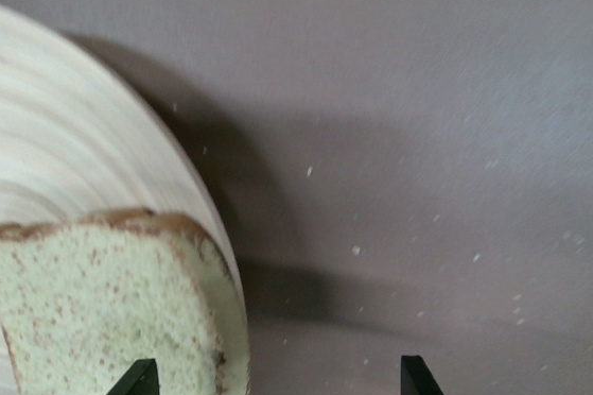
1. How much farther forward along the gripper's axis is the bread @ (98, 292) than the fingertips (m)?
0.019 m
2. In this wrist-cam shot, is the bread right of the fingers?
no
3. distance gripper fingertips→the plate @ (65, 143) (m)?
0.142 m
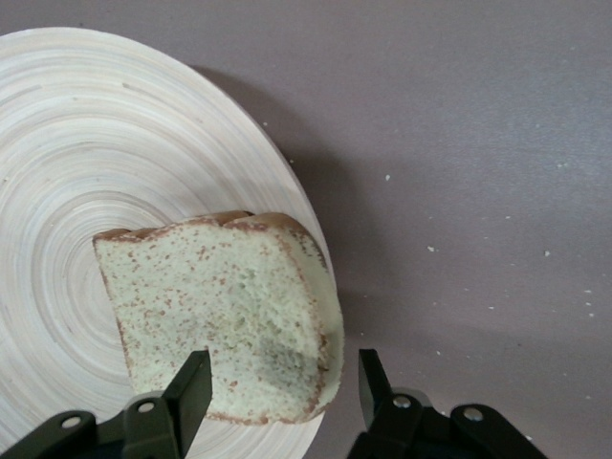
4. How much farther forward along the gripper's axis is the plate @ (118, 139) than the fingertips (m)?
0.058 m
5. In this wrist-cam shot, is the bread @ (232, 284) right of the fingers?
no
